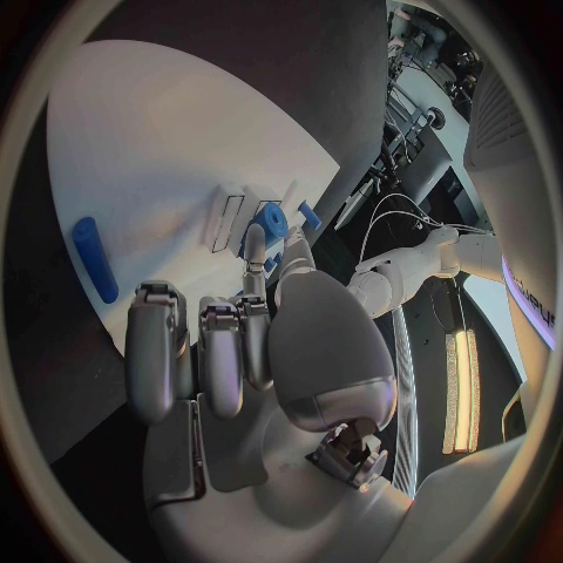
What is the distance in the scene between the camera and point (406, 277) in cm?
30.0

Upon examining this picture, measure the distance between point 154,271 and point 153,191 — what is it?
0.206ft

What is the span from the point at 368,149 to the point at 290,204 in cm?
35.5

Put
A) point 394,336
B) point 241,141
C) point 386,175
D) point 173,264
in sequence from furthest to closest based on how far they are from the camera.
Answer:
point 394,336
point 386,175
point 173,264
point 241,141

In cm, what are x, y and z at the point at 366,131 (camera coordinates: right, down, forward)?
(19.8, -26.4, 25.6)

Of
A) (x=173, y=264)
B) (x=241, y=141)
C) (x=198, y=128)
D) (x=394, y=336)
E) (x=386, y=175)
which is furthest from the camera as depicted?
(x=394, y=336)

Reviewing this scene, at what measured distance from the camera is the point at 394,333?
228.1 cm

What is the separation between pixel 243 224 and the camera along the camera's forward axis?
0.151 metres

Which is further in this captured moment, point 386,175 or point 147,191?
point 386,175

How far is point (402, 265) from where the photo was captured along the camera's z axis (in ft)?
1.002

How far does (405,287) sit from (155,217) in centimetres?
44.5

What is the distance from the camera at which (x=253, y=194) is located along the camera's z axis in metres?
0.136

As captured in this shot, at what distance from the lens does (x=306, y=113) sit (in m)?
0.121

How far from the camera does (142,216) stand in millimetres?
77

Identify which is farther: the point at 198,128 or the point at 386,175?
the point at 386,175

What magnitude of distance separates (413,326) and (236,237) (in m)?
2.916

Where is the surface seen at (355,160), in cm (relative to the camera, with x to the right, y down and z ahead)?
(20.9, -25.6, 34.1)

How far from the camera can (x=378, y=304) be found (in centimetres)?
28.9

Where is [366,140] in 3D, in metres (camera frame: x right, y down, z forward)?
(0.219, -0.275, 0.290)

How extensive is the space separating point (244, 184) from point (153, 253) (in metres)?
0.094

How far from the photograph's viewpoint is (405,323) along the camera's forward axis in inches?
85.15

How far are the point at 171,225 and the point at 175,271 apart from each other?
0.049 metres

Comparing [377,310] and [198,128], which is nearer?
[198,128]
